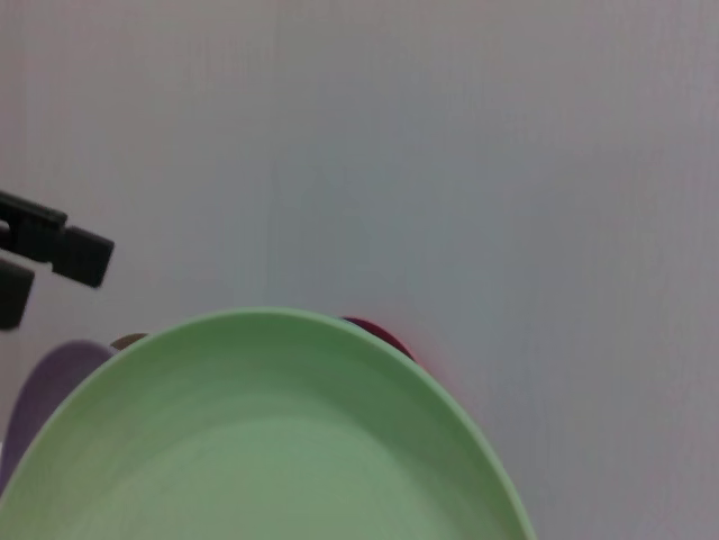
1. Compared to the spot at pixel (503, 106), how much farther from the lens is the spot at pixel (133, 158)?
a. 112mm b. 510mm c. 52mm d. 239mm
a. 112mm
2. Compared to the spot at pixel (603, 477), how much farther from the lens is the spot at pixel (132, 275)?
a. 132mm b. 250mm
a. 132mm
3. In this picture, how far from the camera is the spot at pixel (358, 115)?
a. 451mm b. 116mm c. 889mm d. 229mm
a. 451mm
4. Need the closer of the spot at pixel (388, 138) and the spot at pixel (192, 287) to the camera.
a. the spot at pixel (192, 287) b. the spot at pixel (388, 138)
b. the spot at pixel (388, 138)
